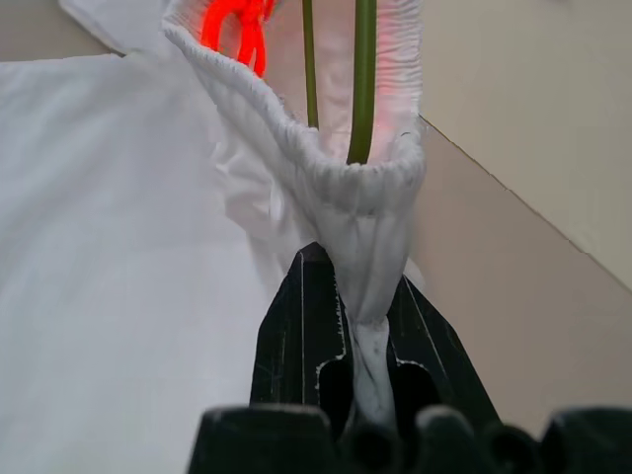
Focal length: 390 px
The spot at pixel column 324, row 272 lies at roughly 7.0 cm from the camera.
Seen from the camera, the spot at pixel column 140, row 74 lies at a depth of 24.3 cm.
For the spot at pixel column 30, row 310 versus the spot at pixel column 39, row 103, the deeper object is the spot at pixel column 39, row 103.
Depth-wise, the spot at pixel column 53, row 282 exceeds the spot at pixel column 339, row 236 by 12.9 cm.
From the spot at pixel column 140, row 74 to the spot at pixel column 53, row 282 it is 13.5 cm.
The z-distance from the camera to the spot at pixel column 19, row 302 is 19.0 cm.
